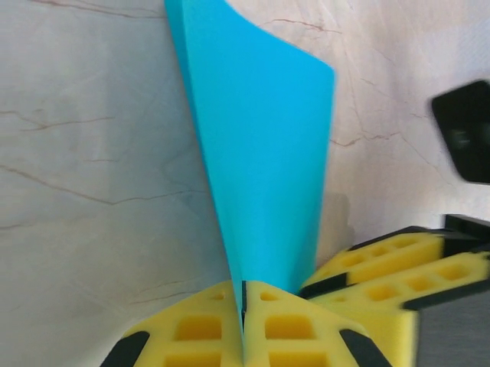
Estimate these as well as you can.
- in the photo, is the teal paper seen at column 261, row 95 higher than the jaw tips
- Yes.
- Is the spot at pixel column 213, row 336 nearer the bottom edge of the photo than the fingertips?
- Yes.
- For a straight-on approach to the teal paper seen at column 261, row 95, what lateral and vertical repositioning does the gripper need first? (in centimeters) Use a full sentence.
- Move 0.7 cm right and 5.4 cm up to align with the teal paper seen at column 261, row 95.
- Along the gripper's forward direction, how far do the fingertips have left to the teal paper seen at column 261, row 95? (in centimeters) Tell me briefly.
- About 4.4 cm, forward only.
